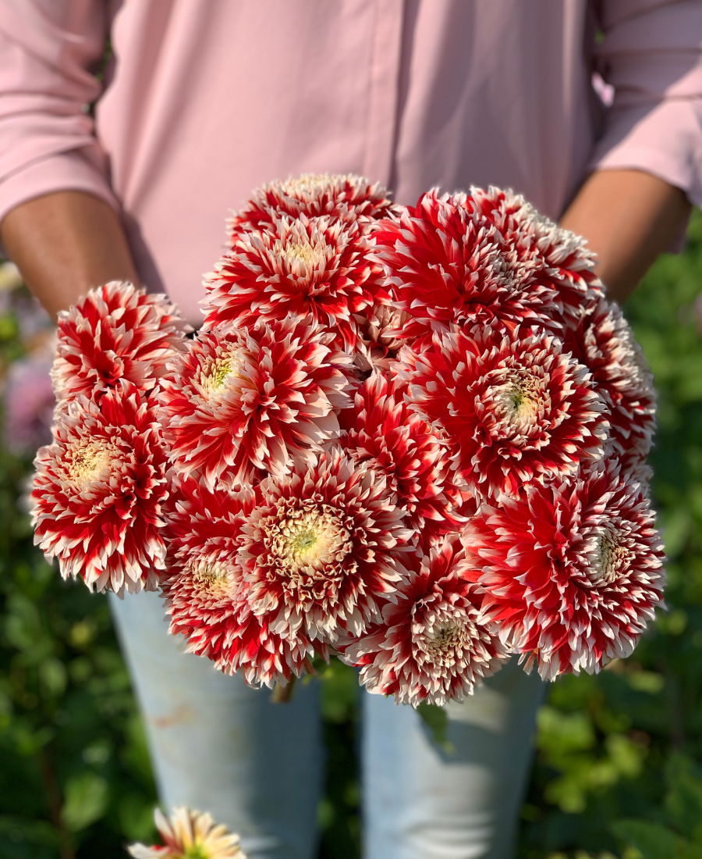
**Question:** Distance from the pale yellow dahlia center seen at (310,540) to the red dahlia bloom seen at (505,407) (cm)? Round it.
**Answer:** 13

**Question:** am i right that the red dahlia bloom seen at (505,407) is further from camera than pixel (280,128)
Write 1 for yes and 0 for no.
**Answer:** 0

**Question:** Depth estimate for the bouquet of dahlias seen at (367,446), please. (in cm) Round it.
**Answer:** 67

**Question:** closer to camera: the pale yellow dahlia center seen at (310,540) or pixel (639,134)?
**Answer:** pale yellow dahlia center seen at (310,540)

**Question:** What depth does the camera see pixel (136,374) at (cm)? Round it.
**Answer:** 72

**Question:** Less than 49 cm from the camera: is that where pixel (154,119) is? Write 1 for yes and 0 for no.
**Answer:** 0

